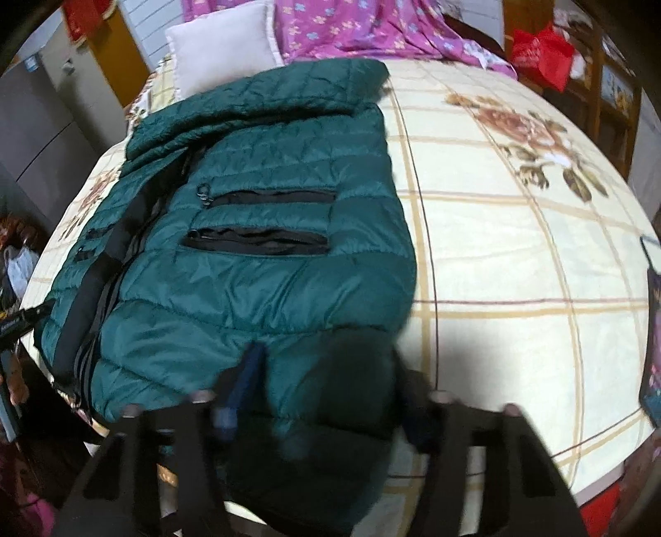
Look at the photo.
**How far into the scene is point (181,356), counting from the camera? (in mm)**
around 120 millimetres

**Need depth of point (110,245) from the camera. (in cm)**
around 19.8 centimetres

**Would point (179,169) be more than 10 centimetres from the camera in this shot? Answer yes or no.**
yes

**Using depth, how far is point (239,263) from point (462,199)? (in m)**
around 0.178 metres

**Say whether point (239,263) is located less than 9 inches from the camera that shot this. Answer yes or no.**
yes

